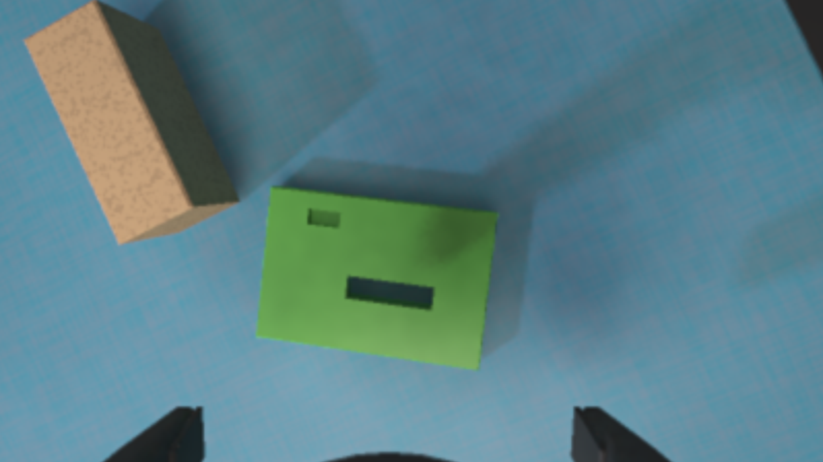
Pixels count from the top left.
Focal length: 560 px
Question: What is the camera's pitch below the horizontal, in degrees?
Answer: 82

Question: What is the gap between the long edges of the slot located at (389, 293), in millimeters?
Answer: 7

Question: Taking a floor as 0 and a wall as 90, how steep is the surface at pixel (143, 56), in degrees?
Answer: 90

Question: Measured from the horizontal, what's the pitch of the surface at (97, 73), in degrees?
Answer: 0

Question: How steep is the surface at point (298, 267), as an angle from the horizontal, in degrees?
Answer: 0

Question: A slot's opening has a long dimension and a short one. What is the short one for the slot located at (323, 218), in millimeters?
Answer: 5

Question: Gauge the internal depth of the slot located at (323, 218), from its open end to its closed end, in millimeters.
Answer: 4

